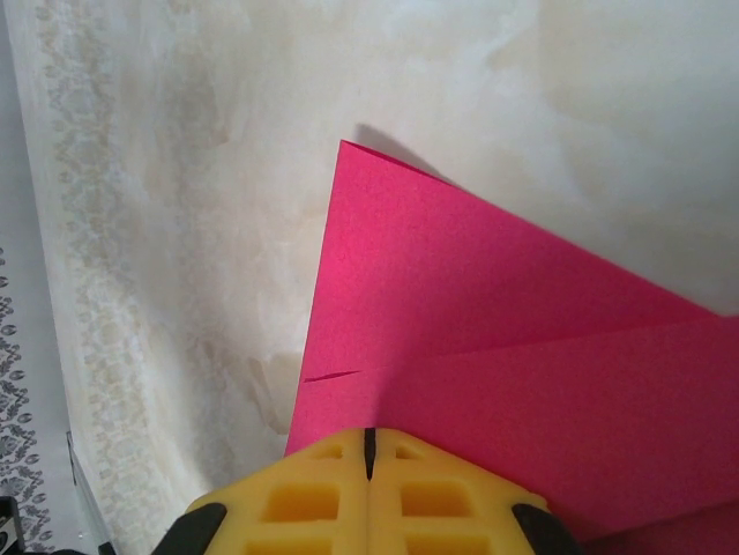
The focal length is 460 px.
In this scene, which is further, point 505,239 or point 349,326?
point 349,326

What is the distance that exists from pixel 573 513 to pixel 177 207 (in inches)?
6.19

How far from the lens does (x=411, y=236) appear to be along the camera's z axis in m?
0.08

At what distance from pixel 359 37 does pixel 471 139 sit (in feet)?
0.11

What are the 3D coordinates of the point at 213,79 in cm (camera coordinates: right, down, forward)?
(-4.6, -5.9, 13.2)

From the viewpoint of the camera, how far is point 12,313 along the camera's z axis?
0.54m

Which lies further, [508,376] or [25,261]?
[25,261]

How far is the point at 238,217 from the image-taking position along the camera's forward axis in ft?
0.43

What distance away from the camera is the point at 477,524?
5.9 centimetres

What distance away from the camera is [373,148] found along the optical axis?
0.09 meters

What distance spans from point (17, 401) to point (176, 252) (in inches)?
21.70

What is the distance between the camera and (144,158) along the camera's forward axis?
189 mm

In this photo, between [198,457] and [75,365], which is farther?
[75,365]

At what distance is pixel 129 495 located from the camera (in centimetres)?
32.9

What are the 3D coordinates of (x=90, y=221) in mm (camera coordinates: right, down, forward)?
(-180, -39, 290)

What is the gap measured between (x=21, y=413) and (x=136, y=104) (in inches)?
22.10

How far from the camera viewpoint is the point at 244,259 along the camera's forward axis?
134 mm

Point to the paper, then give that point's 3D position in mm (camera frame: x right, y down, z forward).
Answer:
(497,324), at (19, 6, 69)
